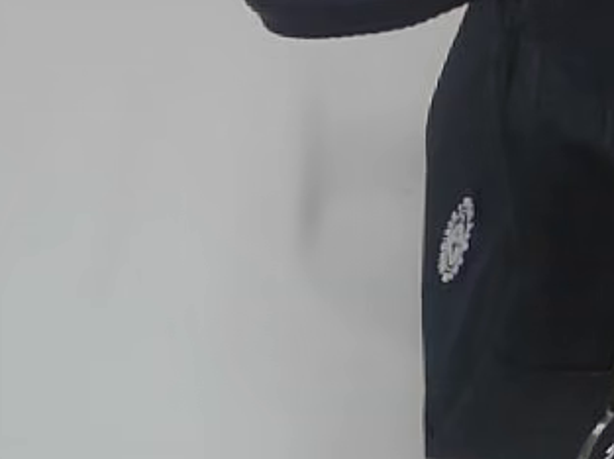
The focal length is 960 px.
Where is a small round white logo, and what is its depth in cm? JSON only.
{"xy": [456, 242], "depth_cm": 39.9}
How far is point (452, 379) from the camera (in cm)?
39.0
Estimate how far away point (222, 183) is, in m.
0.532
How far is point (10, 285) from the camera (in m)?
0.498
